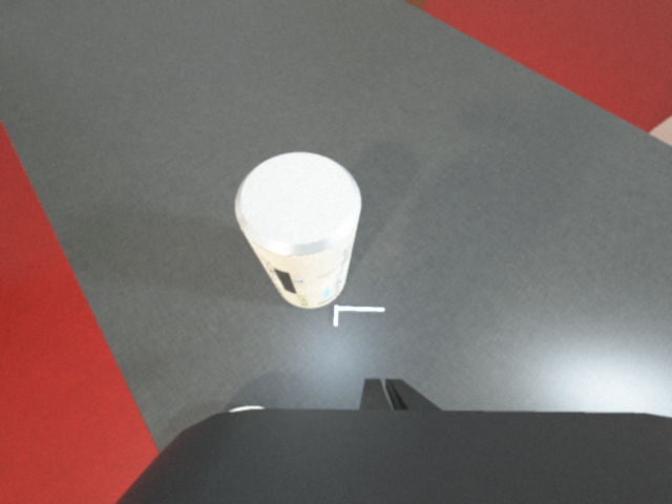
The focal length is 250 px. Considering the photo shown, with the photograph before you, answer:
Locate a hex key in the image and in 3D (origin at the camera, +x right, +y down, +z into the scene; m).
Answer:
(353,310), at (0.015, 0.052, 0.224)

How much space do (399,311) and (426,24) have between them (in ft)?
1.686

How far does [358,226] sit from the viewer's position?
0.870ft

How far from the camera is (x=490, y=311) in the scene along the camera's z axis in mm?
232

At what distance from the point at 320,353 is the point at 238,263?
11.4 centimetres

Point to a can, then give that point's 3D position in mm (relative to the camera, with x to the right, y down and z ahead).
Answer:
(300, 224), at (-17, -14, 122)

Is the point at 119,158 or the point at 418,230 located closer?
the point at 418,230

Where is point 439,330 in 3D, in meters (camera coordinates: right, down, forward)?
(0.091, 0.069, 0.223)

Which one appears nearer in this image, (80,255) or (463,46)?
(80,255)

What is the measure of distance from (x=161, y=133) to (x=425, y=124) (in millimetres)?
337

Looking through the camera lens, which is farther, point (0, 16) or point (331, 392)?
point (0, 16)

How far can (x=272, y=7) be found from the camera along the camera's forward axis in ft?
1.477

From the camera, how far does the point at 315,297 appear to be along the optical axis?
0.631ft

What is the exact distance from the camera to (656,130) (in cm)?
149.1

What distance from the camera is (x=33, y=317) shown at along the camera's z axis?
959 millimetres

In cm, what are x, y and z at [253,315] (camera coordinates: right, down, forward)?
(-7.3, 5.6, 22.3)

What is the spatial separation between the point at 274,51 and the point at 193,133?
0.201m

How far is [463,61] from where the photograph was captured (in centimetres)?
40.1

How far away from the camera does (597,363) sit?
21.6 centimetres
